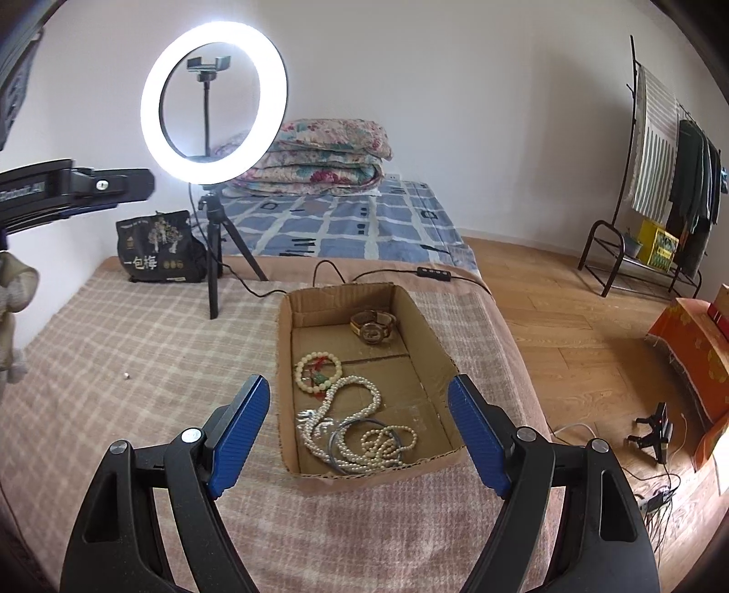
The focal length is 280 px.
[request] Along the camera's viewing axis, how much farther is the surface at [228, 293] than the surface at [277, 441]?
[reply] 213 mm
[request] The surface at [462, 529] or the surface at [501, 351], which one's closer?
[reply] the surface at [462, 529]
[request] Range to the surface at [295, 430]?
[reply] 257 mm
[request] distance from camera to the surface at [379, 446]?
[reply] 249 mm
